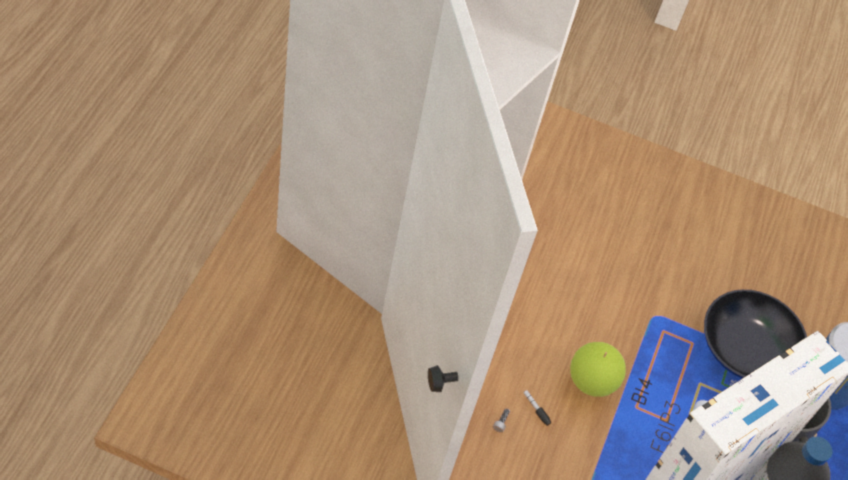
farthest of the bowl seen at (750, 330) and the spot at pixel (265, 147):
The spot at pixel (265, 147).
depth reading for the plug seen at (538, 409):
158 cm.
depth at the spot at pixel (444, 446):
135 cm.
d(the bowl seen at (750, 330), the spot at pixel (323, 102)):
68 cm.
